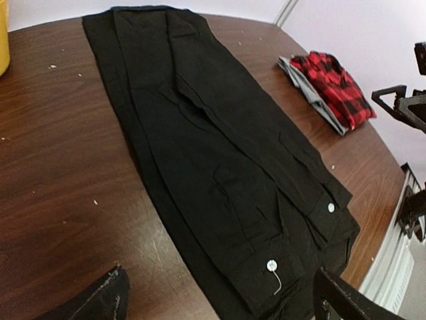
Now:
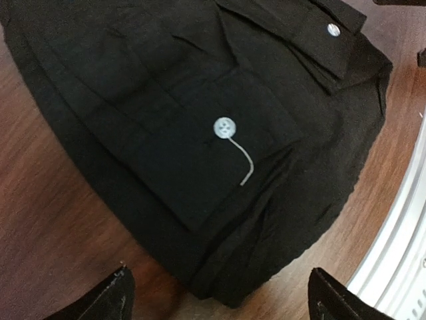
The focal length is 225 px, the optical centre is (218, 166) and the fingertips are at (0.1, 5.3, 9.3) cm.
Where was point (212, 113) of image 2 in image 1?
[268, 257]
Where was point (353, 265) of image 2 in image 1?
out of view
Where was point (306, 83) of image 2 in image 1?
[310, 243]
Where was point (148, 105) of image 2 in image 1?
[238, 245]
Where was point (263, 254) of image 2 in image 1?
out of view
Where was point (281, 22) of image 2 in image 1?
[305, 203]
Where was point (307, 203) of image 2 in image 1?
[301, 307]
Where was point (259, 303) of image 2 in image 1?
out of view
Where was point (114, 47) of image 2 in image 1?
[221, 200]
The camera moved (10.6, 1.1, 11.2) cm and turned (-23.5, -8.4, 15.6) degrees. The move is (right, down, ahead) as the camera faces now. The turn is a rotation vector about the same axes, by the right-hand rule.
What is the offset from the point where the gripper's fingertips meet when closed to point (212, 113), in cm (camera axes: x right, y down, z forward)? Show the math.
In image 1: (268, 257)
Lens distortion: too large to triangulate
Estimated depth ≈ 12.6 cm
Right of the camera = (x − centre x) × depth ÷ focal length = (212 − 218) × 12.6 ÷ 225 = -0.3 cm
Down from the camera = (y − centre y) × depth ÷ focal length = (113 − 166) × 12.6 ÷ 225 = -3.0 cm
From the fingertips = (right, down, depth) − fingertips = (-0.3, -3.0, 12.6) − (0.1, 5.3, 9.3) = (-0.4, -8.3, 3.3) cm
Between the fingers? no
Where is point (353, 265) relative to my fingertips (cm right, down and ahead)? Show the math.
In image 1: out of view, so can't triangulate
Estimated depth ≈ 13.1 cm
Right of the camera ≈ 9.7 cm
Down from the camera ≈ 7.1 cm
From the fingertips = (right, down, depth) − fingertips = (9.7, 7.1, 13.1) − (0.1, 5.3, 9.3) = (9.6, 1.8, 3.8) cm
Between the fingers? no
